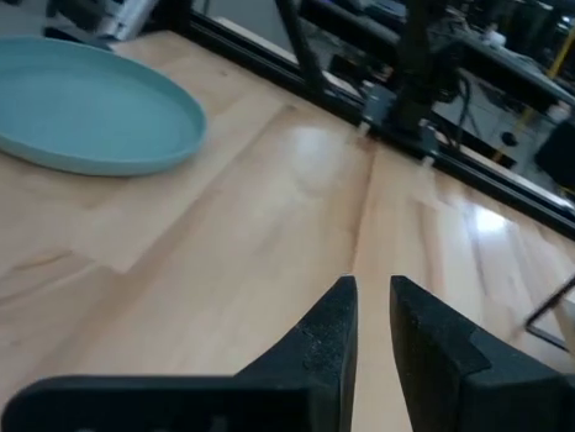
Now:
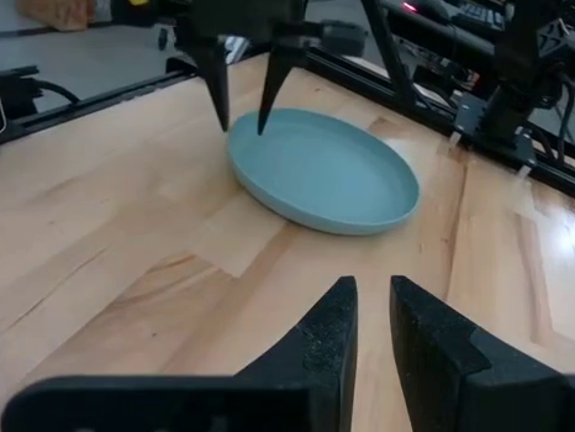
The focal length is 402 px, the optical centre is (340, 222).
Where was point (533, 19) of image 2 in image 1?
[433, 16]
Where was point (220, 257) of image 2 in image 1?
[103, 251]
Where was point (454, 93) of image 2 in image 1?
[364, 83]
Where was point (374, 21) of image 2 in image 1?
[282, 4]
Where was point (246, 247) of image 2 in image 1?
[134, 240]
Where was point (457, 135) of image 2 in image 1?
[365, 125]
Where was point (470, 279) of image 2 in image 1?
[372, 266]
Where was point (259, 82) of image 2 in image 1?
[157, 61]
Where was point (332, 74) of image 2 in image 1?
[239, 57]
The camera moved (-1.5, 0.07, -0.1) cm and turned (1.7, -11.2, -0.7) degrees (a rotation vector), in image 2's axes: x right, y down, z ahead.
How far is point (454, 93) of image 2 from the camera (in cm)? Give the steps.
Match in image 1: (364, 83)
Lens distortion: small
Without the rotation = (364, 83) rotated by (-1.7, 11.2, 0.7) degrees = (446, 93)
Parallax in x = 446 - 454 = -8 px, too small to triangulate
Depth ≈ 68.8 cm
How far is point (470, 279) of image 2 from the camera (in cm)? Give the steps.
Match in image 1: (372, 266)
Lens distortion: small
Without the rotation = (372, 266) rotated by (-1.7, 11.2, 0.7) degrees = (453, 281)
Parallax in x = 453 - 470 = -17 px
Pixels from centre = 453 - 340 = 113 px
Depth = (focal length · move right - pixels from centre · move ahead) / parallax = (402 · (-1.5) - 113 · (-0.1)) / (-17) = (-603 - (-11.3)) / (-17) = -591.7 / (-17) = 34.8 cm
